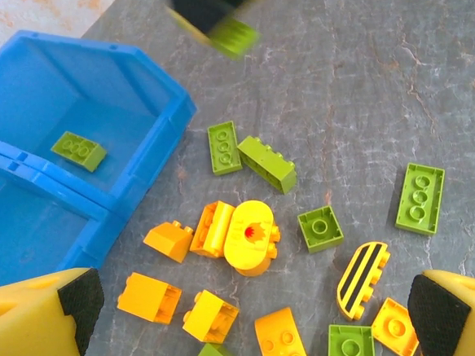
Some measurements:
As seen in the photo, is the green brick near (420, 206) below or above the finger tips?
above
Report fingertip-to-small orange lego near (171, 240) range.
0.220 m
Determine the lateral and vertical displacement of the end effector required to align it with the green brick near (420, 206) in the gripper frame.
0.145 m right, 0.083 m down
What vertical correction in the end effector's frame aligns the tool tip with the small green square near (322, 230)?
0.108 m down
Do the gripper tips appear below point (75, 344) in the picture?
no
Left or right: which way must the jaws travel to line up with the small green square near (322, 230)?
right
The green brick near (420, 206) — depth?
0.282 m
